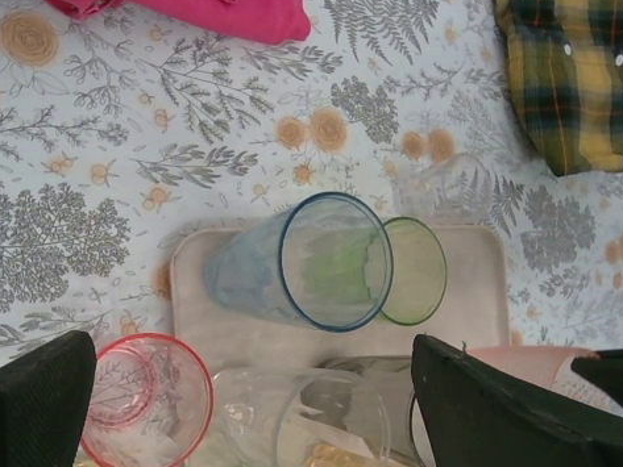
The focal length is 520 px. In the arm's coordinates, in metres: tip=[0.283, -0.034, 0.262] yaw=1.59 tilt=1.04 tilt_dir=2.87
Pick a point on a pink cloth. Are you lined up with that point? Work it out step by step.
Pink cloth: pixel (246, 0)
Going straight down, the gripper lands at: (99, 335)
Error right in the image ≈ 0.102 m
Error up in the image ≈ 0.272 m
Image right, in the arm's axes = (cos(yaw), sin(yaw)) = (cos(1.59), sin(1.59)) = (-0.019, 1.000)
Image up, in the arm's axes = (-sin(yaw), cos(yaw)) = (-1.000, -0.019)
Move = error right × image right + error up × image up = 0.102 × (-0.019, 1.000) + 0.272 × (-1.000, -0.019) = (-0.274, 0.097) m
Goal = tip + move = (0.283, -0.034) + (-0.274, 0.097) = (0.009, 0.063) m
Length of the move = √((-0.274)² + 0.097²) = 0.291 m
Lined up (within 0.02 m)? 0.291 ≥ 0.02, so no
